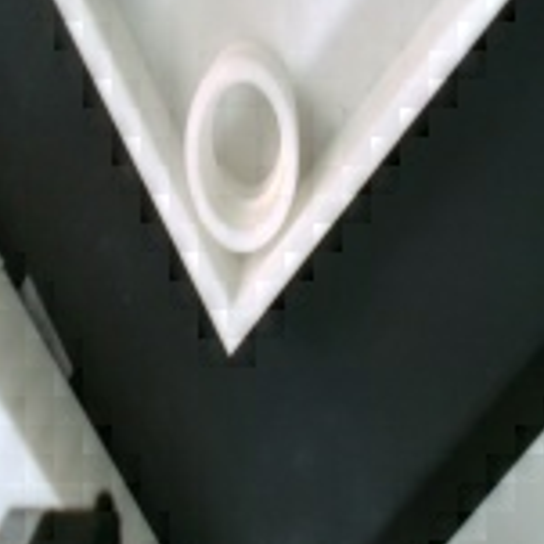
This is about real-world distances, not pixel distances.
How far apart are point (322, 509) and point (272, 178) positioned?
0.077 metres

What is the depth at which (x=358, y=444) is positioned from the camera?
0.215 meters

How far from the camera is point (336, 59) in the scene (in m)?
0.188

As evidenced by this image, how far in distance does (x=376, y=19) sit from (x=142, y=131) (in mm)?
78

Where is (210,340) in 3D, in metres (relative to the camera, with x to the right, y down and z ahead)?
(-0.022, 0.014, 0.210)

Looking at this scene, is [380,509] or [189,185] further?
[380,509]

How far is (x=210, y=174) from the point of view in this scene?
0.622 feet

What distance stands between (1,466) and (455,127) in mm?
162

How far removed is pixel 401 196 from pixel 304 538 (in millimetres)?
85

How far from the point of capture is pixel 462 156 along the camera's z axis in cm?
19.3

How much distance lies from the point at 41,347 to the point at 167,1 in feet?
0.263

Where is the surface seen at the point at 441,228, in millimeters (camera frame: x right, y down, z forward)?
(60, -9, 198)

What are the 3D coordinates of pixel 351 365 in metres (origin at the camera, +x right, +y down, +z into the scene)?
(0.029, 0.020, 0.209)

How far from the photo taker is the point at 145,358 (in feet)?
0.695

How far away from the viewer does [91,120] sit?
197 millimetres

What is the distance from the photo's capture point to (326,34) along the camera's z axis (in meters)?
0.187

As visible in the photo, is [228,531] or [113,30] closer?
[113,30]

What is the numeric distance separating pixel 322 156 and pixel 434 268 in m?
0.047

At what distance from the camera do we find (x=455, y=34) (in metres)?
0.171

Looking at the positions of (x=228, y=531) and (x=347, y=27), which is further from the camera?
(x=228, y=531)

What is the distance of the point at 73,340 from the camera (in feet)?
0.694
